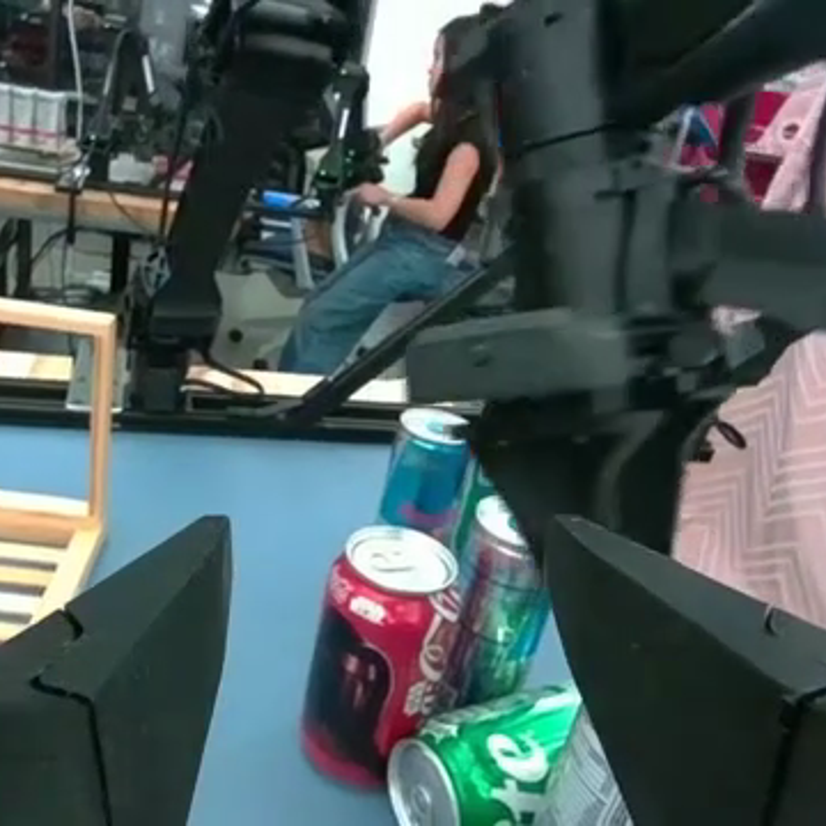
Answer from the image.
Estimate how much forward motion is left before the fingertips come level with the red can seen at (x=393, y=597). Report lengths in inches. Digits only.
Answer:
7.6
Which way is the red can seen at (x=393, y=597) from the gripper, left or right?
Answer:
right
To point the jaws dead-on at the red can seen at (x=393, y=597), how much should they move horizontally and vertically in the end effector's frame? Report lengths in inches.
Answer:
0.9 to the right / 5.4 down
